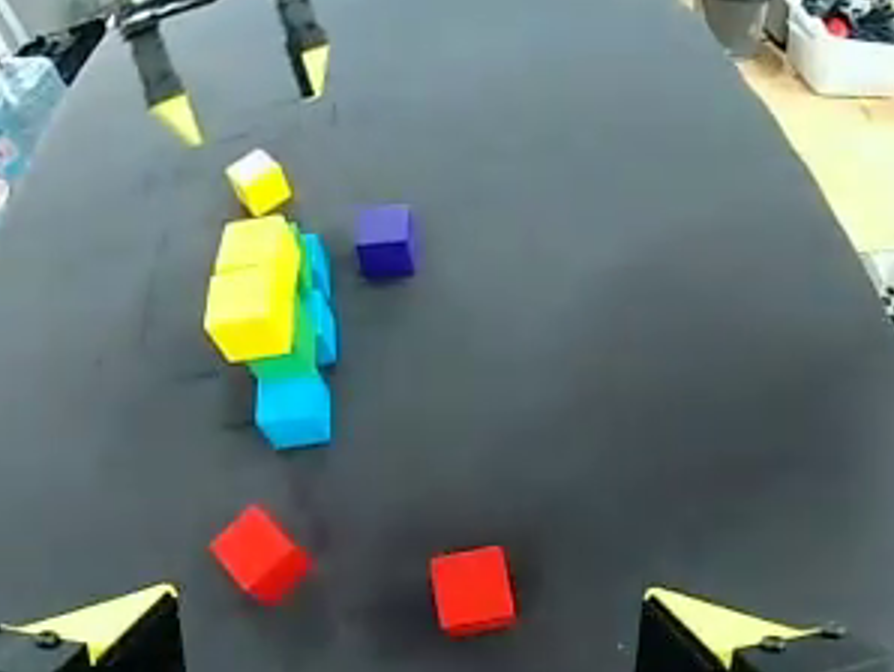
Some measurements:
If a box is put right beside the yellow cube @ (247, 301) on its left-hand side in the picture, is it horizontally closer to the small red cube @ (469, 580) than the yellow cube @ (247, 301) is? Answer: No
If the small red cube @ (469, 580) and the purple cube @ (388, 256) were lined up directly in front of the lens without changing how far each is from it, which would be at least partly hidden, the small red cube @ (469, 580) or the purple cube @ (388, 256)? Answer: The purple cube
If the photo were rotated 180 degrees, which side of the small red cube @ (469, 580) would the yellow cube @ (247, 301) be on, left or right? Answer: Right
If the two objects were actually the same size, which would look smaller in the image, the purple cube @ (388, 256) or the small red cube @ (469, 580)? Answer: The purple cube
In OpenGL-style texture coordinates with v = 0 at the bottom of the image, which has the greater v, the small red cube @ (469, 580) or the purple cube @ (388, 256)? Answer: The purple cube
